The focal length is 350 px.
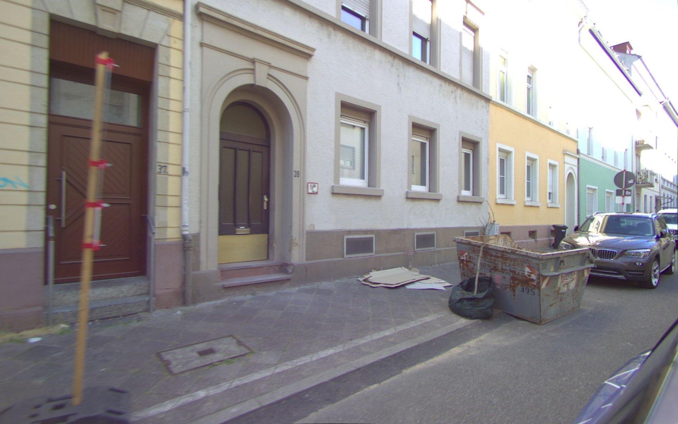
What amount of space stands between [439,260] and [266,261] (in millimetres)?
4803

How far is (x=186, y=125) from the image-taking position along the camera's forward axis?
4.92 m

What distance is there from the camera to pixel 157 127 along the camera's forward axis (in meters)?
4.76

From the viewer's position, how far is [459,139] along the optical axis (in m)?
9.81

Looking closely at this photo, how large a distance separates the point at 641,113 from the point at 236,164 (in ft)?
111

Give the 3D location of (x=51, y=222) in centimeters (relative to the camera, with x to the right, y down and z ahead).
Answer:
(-366, 18, 453)

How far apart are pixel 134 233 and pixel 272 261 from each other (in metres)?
2.20

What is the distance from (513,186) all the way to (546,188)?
121 inches

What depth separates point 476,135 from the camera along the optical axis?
10.4m

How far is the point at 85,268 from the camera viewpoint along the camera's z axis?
15.6 ft

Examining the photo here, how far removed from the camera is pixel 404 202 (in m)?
8.26

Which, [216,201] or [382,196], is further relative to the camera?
[382,196]

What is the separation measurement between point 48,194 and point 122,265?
1.28 meters

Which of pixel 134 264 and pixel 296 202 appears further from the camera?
pixel 296 202

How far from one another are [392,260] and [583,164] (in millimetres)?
14839

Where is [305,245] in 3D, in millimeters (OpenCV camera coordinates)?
(-521, 649, 6307)

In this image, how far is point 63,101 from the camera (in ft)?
15.2

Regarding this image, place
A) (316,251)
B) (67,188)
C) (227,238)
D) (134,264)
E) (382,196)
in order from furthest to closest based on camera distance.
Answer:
1. (382,196)
2. (316,251)
3. (227,238)
4. (134,264)
5. (67,188)

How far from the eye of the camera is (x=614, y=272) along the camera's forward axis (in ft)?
23.8

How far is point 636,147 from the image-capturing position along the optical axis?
85.3 ft

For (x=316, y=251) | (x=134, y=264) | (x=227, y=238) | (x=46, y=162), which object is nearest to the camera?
(x=46, y=162)

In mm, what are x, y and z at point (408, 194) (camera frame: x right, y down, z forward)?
(1758, -299, 8289)

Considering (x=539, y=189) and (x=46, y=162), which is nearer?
(x=46, y=162)
